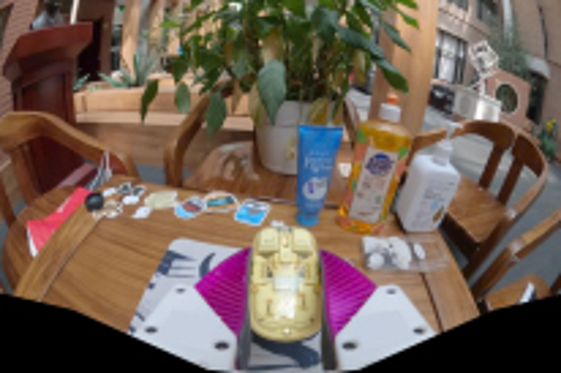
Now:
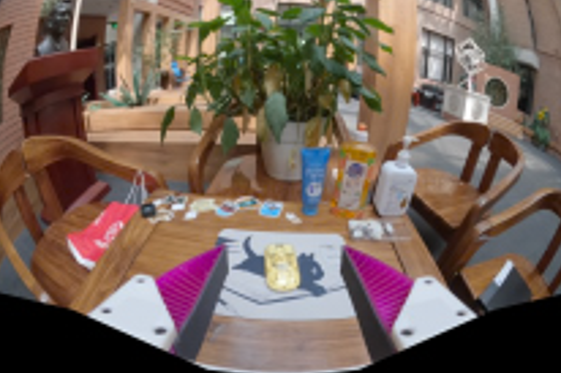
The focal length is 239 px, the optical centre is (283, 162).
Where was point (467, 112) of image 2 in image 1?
[477, 116]
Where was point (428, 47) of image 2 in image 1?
[441, 47]
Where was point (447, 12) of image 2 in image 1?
[462, 14]
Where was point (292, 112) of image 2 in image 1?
[294, 90]
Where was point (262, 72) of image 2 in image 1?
[260, 39]
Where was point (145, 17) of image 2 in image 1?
[154, 0]
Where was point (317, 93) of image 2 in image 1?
[326, 70]
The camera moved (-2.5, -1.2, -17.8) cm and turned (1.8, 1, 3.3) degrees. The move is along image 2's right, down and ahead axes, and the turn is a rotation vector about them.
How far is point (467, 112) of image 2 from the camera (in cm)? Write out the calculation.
Match in image 1: (477, 116)
Lens distortion: too large to triangulate
Depth by eye ~ 420.4 cm
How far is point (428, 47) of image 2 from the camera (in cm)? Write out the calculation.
Match in image 1: (441, 47)
Lens distortion: too large to triangulate
Depth by eye ~ 594.1 cm
